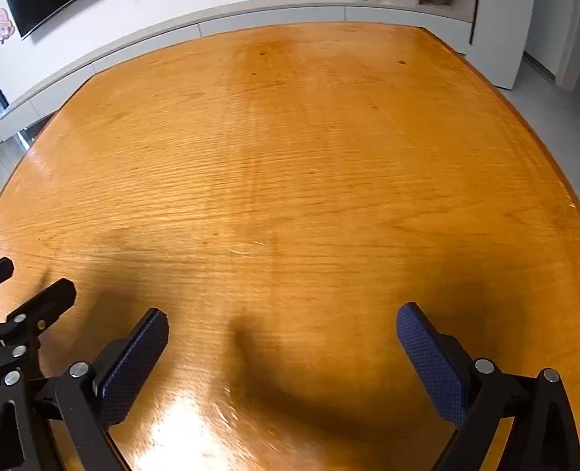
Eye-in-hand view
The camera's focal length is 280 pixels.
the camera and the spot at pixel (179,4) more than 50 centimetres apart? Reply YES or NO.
YES
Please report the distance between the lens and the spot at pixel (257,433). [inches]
Roughly 4.2 inches
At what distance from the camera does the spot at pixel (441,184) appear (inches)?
Roughly 6.8 inches
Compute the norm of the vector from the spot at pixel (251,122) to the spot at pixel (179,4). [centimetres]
Roughly 131.9 centimetres
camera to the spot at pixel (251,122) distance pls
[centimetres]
Roughly 22.8 centimetres
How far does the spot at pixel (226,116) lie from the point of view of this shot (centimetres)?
Roughly 23.8 centimetres
